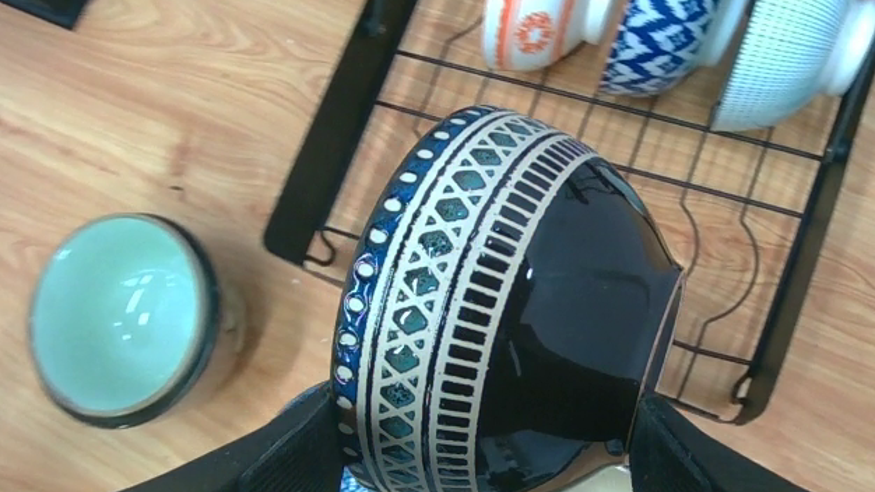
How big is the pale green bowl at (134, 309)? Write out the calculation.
Real size ≈ 12.5 cm
Opposite edges: (41, 380), (208, 258)
Size in the image = √((208 - 41)² + (380 - 258)²) = 207 px
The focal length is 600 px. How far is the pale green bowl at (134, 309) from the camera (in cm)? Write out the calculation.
Depth = focal length · real size / size in the image = 600 · 12.5 / 207 = 36.2 cm
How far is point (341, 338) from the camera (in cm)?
11.9
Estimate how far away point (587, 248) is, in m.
0.12
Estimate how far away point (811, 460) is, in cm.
34.0
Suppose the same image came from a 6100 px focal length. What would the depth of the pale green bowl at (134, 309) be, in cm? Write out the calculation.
Depth = focal length · real size / size in the image = 6100 · 12.5 / 207 = 368.4 cm
